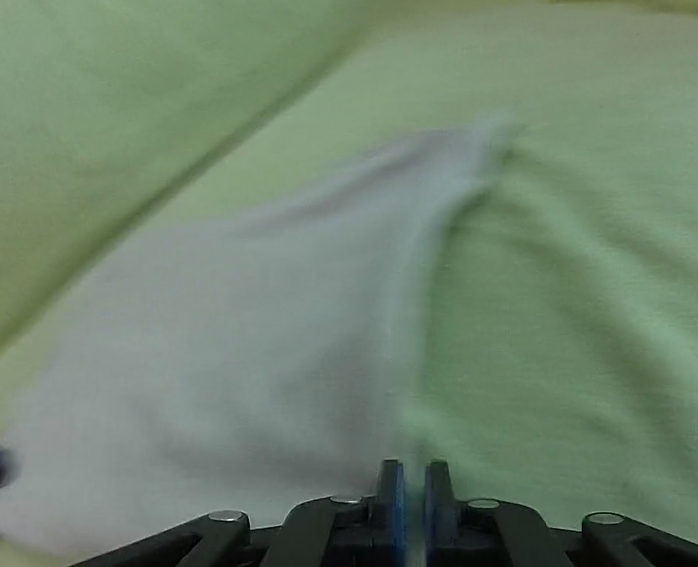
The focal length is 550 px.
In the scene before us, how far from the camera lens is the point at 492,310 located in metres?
0.19

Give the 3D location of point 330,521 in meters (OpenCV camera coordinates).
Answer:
(-0.004, 0.039, 0.086)

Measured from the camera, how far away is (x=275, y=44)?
0.54m

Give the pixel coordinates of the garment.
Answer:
(248, 353)

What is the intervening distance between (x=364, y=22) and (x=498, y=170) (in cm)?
40.4

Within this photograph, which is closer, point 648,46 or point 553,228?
point 553,228

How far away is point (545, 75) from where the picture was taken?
0.31m

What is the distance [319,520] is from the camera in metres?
0.09

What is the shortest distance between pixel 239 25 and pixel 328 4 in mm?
99

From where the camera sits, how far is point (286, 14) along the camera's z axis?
21.08 inches

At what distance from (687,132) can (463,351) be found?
146 mm

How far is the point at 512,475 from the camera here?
0.489ft

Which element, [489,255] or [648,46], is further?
[648,46]

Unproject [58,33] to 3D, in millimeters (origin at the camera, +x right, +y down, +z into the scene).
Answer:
(-285, -247, 452)

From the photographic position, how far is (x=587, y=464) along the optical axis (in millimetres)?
140

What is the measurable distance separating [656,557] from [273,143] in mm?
413

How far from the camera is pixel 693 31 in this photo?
0.922 ft
